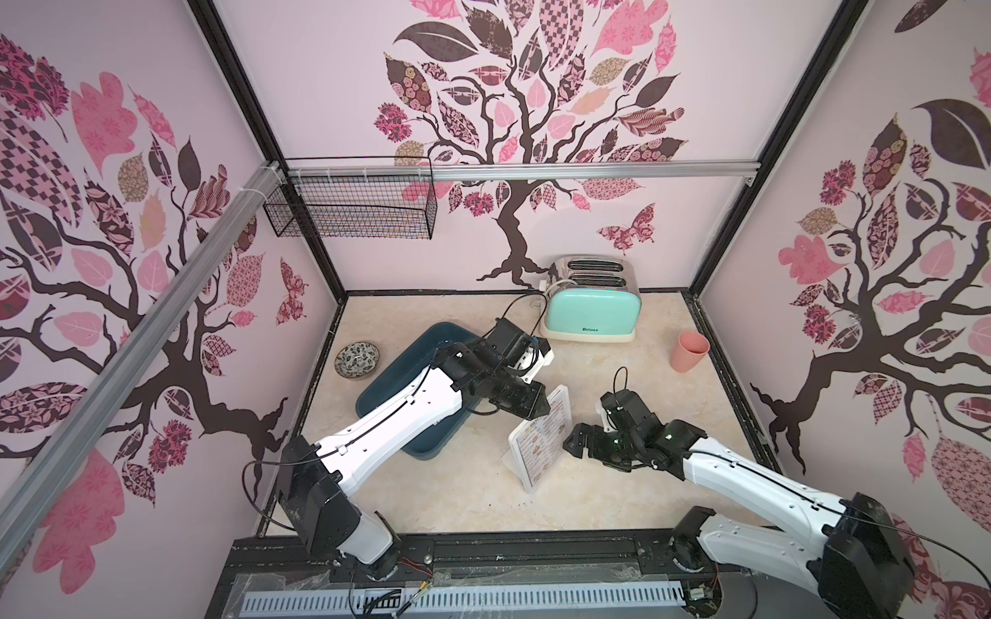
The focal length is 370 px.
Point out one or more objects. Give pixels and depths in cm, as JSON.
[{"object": "black wire basket", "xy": [340, 197], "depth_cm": 96.3}, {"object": "black base rail", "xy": [544, 562], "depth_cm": 75.4}]
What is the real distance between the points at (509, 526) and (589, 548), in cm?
17.0
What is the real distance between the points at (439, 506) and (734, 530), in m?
0.562
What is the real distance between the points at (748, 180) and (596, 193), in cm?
38.3
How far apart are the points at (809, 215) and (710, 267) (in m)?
0.361
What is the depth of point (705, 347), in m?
0.980
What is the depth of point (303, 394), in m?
1.047
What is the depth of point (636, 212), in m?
1.086
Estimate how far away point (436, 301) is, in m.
1.228
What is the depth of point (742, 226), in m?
1.049
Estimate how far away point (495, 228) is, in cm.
110.2
